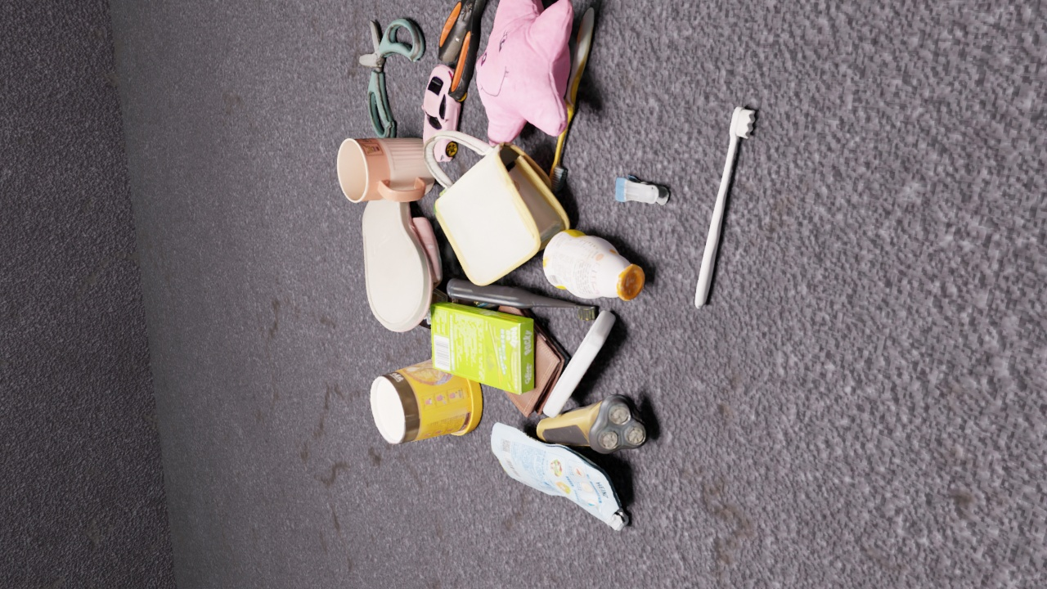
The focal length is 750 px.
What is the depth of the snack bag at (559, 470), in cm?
85.5
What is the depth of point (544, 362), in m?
0.880
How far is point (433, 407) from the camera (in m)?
0.958
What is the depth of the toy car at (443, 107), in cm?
94.5
